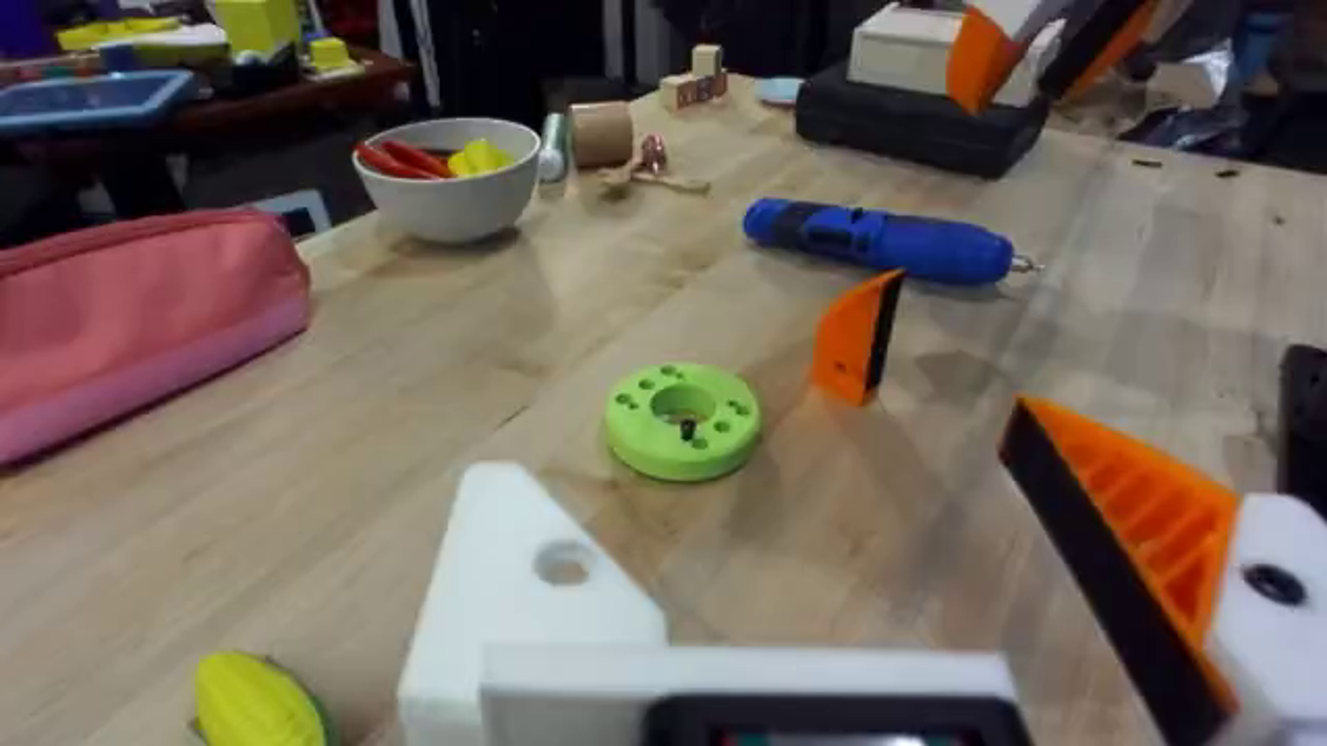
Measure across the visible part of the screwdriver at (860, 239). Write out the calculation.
Physical size ≈ 23.7 cm
Edges: (744, 222), (1041, 266)
Size in the image = sqrt((1041 - 744)^2 + (266 - 222)^2) = 300 px
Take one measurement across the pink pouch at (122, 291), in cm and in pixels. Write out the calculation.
Physical size ≈ 10.8 cm
Edges: (96, 229), (165, 394)
Size in the image = sqrt((165 - 96)^2 + (394 - 229)^2) = 179 px
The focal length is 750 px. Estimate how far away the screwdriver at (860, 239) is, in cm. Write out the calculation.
Distance = focal length * physical size / size in the image = 750 * 23.7 / 300 = 59.2 cm
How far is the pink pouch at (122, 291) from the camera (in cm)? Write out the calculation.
Distance = focal length * physical size / size in the image = 750 * 10.8 / 179 = 45.3 cm
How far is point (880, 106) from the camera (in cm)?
77.3
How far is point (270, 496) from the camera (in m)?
0.406
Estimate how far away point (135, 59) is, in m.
1.382
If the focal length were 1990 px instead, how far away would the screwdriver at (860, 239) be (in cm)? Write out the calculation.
Distance = focal length * physical size / size in the image = 1990 * 23.7 / 300 = 157.2 cm
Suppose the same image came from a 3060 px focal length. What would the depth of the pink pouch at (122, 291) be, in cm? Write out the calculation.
Distance = focal length * physical size / size in the image = 3060 * 10.8 / 179 = 184.6 cm
